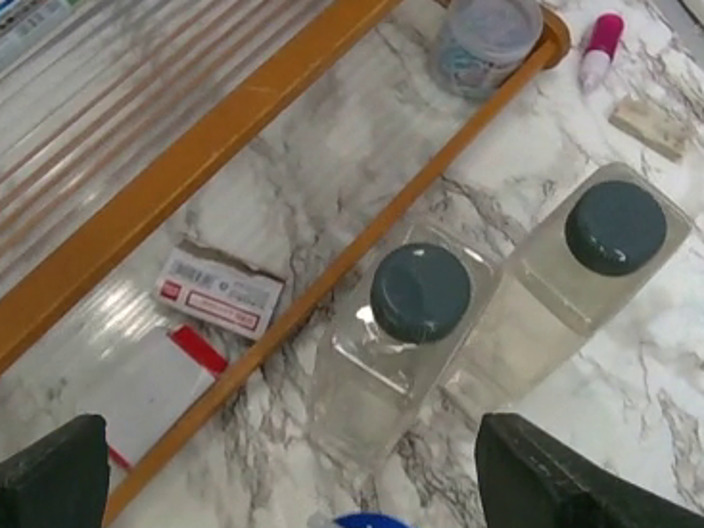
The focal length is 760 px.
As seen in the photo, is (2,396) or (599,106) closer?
(2,396)

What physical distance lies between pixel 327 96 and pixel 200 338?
19.5 centimetres

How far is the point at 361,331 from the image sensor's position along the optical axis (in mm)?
280

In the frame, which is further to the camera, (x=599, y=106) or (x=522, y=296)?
(x=599, y=106)

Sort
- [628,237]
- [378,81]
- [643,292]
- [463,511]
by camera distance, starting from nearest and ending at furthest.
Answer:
[628,237] < [463,511] < [643,292] < [378,81]

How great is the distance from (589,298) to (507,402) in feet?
0.480

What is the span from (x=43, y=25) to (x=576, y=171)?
1.113 ft

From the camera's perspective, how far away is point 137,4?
53.3cm

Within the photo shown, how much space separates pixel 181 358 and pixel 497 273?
0.198 metres

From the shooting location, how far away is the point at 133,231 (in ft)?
0.961

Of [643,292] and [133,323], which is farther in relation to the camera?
[643,292]

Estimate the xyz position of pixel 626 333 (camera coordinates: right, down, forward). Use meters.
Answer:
(0.169, 0.043, 0.467)

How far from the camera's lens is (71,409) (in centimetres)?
41.6

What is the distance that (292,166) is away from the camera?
1.629 ft

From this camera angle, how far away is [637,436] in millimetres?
439

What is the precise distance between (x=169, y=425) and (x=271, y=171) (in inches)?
7.05

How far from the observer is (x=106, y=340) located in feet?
1.428

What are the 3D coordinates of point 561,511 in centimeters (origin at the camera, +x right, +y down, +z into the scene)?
(2.8, 3.3, 9.9)

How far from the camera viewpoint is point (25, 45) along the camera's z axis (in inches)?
12.88

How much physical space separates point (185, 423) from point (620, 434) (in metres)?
0.250

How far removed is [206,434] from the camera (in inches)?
16.46

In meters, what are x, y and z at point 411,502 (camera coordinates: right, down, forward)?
(0.033, 0.133, 0.412)

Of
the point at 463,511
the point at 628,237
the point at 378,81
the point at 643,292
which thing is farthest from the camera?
the point at 378,81
